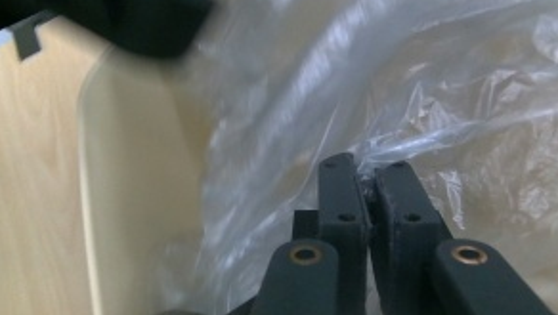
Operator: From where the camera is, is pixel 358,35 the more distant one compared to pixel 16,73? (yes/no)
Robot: no
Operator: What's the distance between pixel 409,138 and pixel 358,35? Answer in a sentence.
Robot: The real-world distance between pixel 409,138 and pixel 358,35 is approximately 2 inches.
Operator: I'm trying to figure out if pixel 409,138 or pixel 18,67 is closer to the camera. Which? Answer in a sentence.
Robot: Of pixel 409,138 and pixel 18,67, the camera is closer to pixel 409,138.
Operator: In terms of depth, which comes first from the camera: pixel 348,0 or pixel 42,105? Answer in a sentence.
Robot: Of pixel 348,0 and pixel 42,105, the shallower in depth is pixel 348,0.
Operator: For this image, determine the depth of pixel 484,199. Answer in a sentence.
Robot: Along the camera's viewing axis, pixel 484,199 is 7 inches out.
